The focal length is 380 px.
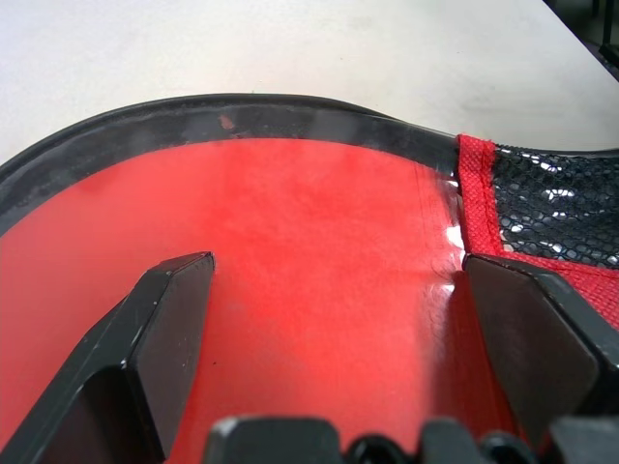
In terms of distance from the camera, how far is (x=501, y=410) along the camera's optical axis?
0.288ft

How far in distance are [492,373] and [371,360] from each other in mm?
30

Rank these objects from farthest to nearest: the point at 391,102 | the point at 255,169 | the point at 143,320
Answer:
1. the point at 391,102
2. the point at 255,169
3. the point at 143,320

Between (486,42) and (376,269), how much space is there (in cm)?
19.4

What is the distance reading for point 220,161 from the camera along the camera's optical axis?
13.1cm

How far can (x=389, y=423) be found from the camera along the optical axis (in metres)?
0.087

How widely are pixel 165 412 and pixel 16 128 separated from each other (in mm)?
162

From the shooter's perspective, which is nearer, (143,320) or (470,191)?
(143,320)

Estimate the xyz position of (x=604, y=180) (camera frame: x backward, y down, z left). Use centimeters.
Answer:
(-12.0, -1.9, -9.5)

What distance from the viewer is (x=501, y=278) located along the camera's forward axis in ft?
0.276

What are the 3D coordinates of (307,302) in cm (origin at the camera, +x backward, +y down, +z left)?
(-10.4, 1.8, 0.0)

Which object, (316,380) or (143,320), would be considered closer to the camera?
(143,320)

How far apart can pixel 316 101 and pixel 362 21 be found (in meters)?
0.134

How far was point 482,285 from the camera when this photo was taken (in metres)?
0.094

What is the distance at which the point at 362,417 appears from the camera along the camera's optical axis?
0.286 feet

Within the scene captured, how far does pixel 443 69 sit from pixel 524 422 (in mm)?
187

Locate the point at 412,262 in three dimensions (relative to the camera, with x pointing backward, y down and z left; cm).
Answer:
(-11.0, 0.7, -3.0)

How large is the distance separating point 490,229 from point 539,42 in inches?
7.09

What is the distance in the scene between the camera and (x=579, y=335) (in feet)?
0.200

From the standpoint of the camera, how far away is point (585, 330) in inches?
2.40

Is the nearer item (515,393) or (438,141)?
(515,393)

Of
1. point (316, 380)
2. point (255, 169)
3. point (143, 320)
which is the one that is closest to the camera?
point (143, 320)

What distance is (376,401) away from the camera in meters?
0.090
